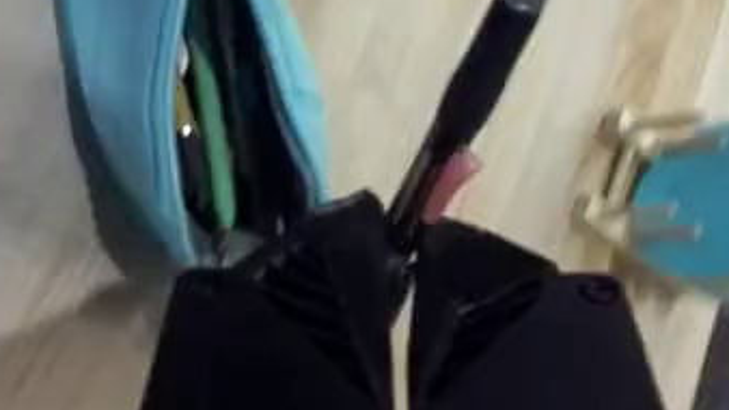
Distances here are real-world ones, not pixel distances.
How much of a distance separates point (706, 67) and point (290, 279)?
544 millimetres

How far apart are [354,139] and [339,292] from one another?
285 millimetres

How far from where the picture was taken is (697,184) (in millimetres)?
515

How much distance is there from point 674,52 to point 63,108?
1.464 ft

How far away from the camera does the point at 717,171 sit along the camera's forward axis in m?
0.509

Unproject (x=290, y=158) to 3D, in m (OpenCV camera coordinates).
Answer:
(-0.032, -0.020, 0.341)

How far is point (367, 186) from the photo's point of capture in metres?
0.448

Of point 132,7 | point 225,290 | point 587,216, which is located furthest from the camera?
point 587,216

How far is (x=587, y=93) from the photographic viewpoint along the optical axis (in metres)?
0.543

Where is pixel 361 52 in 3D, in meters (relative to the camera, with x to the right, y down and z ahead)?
(-0.002, -0.087, 0.450)

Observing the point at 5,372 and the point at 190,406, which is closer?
the point at 190,406

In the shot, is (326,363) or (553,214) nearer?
(326,363)

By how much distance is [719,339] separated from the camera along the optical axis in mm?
1982

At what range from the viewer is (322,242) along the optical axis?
0.575 ft

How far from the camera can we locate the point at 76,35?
35.1 centimetres

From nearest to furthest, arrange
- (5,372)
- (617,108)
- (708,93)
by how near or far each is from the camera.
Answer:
(5,372)
(617,108)
(708,93)

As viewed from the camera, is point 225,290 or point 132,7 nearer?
point 225,290

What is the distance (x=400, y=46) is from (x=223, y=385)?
13.68 inches

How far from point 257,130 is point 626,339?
0.772 ft

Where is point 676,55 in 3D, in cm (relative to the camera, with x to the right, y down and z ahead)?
(24.0, -11.6, 59.5)

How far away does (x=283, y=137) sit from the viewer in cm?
33.6

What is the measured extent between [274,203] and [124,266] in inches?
3.16

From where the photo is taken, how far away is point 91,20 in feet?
1.128
